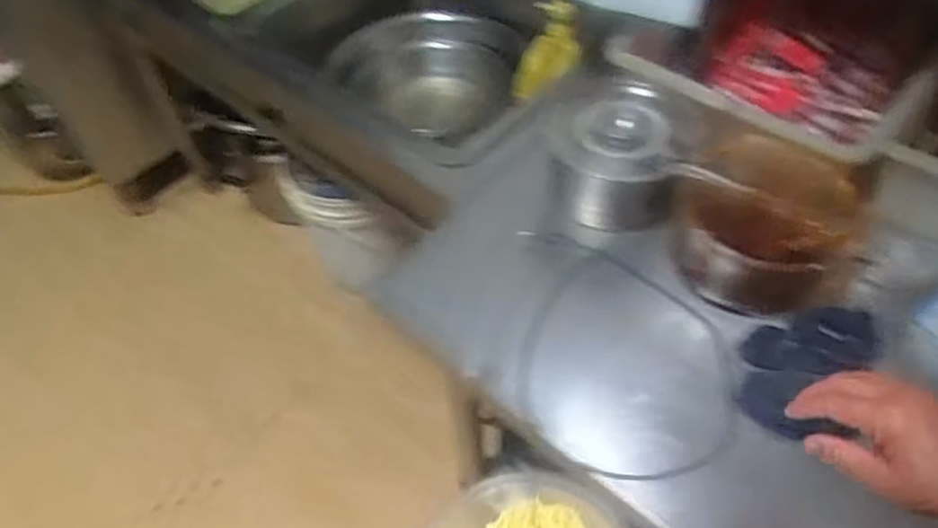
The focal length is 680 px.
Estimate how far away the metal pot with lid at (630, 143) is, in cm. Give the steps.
Edge pixels: (621, 75), (621, 231)
Real size ≈ 18.6 cm
Apparent size = 231 − 75 = 156 px
Depth = focal length × real size / apparent size = 680 × 18.6 / 156 = 81.1 cm
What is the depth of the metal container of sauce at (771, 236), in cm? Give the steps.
Edge pixels: (674, 221), (869, 221)
Real size ≈ 20.8 cm
Apparent size = 869 − 674 = 195 px
Depth = focal length × real size / apparent size = 680 × 20.8 / 195 = 72.5 cm
